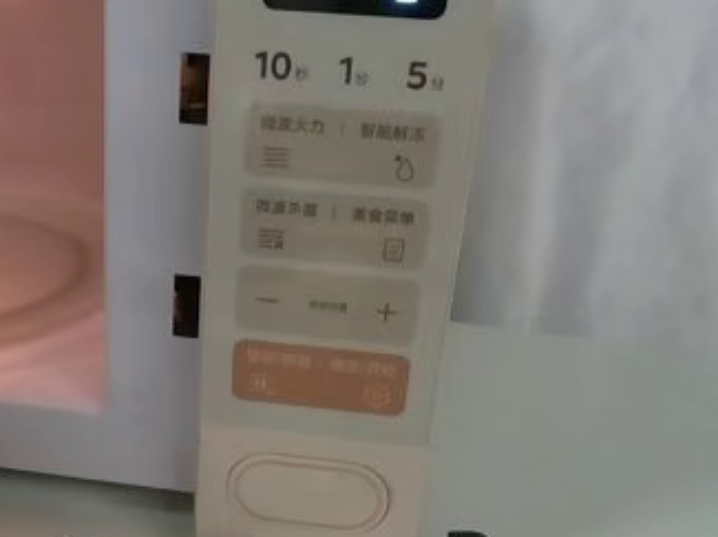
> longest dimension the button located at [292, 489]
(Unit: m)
That's around 0.056 metres.
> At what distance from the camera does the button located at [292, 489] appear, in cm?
Its depth is about 30.4 centimetres.
